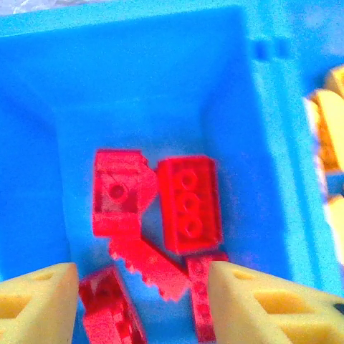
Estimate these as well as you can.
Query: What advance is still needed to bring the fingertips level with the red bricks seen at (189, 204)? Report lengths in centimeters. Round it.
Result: 10 cm.
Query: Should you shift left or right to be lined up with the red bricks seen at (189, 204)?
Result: Right.
